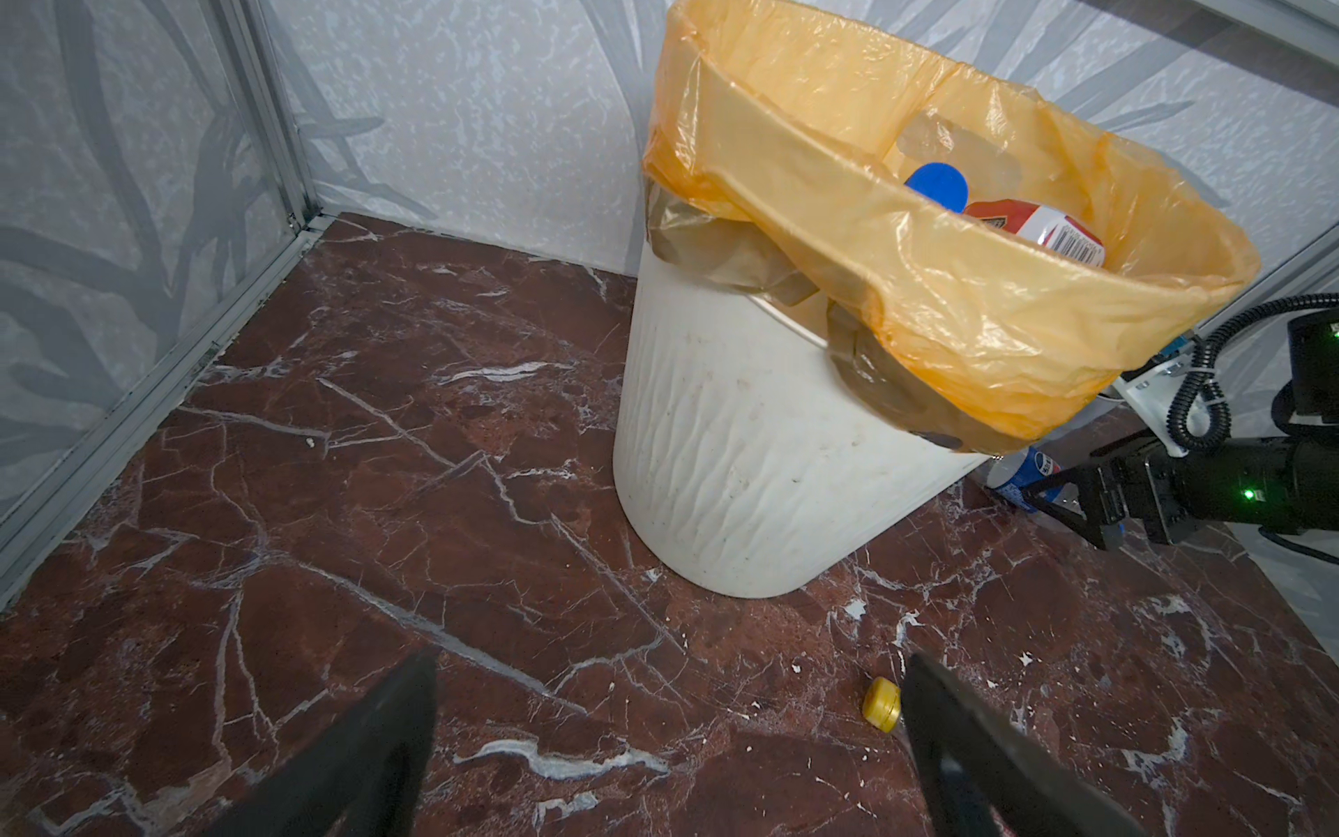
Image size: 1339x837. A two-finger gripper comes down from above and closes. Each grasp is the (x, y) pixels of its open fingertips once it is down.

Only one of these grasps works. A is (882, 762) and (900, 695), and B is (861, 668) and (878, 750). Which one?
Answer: B

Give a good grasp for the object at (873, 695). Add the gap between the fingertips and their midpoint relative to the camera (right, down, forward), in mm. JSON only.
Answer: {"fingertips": [[862, 762], [872, 654]], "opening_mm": 71, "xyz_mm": [145, 194, 338]}

